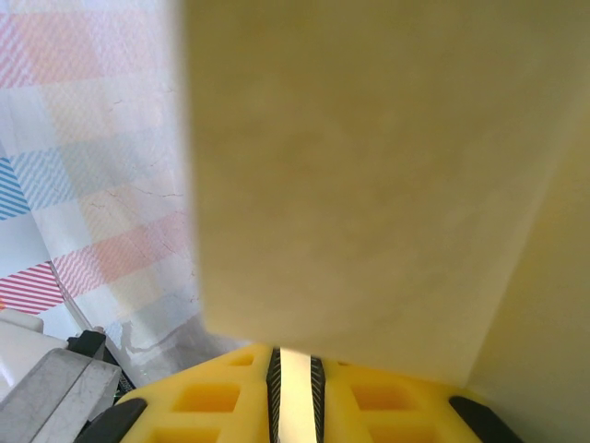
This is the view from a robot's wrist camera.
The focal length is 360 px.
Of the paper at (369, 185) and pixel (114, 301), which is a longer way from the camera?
pixel (114, 301)
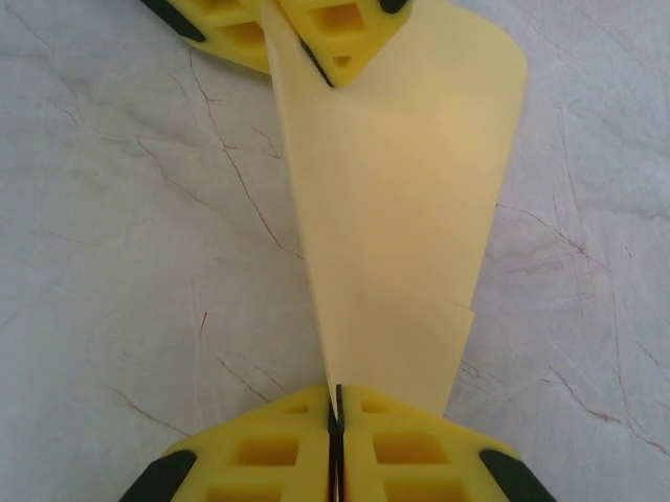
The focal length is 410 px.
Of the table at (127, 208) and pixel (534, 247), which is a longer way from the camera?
pixel (534, 247)
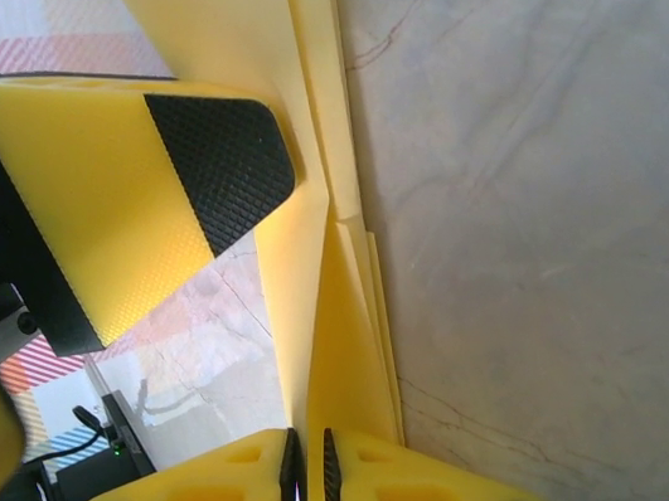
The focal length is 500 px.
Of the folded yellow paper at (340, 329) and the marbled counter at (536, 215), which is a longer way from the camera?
the folded yellow paper
